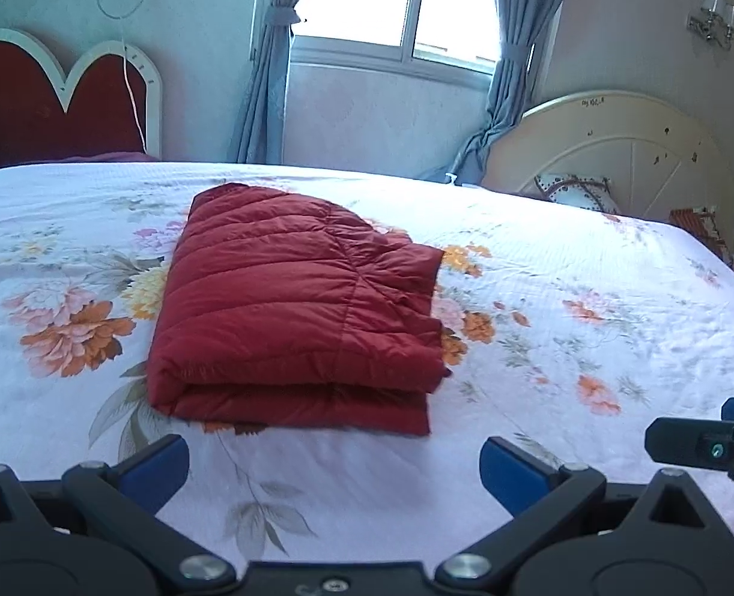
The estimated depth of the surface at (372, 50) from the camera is 149.1 centimeters.
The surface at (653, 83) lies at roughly 158.7 centimeters from the camera.
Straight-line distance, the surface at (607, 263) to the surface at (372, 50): 121.9 centimeters.
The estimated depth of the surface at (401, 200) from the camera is 76.8 centimeters.
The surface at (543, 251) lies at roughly 69.9 centimeters from the camera.
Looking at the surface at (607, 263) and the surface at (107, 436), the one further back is the surface at (607, 263).
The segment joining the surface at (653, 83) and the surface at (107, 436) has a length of 229.3 centimeters.
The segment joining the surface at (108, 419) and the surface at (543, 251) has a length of 65.8 centimeters.
